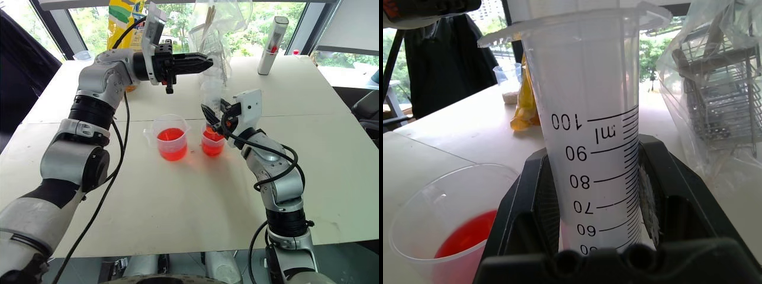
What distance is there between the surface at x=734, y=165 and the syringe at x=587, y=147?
Around 31.8 centimeters.
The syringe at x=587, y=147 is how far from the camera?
Around 7.0 centimeters.
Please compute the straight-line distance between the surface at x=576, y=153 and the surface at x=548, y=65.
Around 2.7 centimeters.
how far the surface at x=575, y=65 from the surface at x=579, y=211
Around 4.9 centimeters.
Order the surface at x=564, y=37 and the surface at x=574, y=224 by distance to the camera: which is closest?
The surface at x=564, y=37.
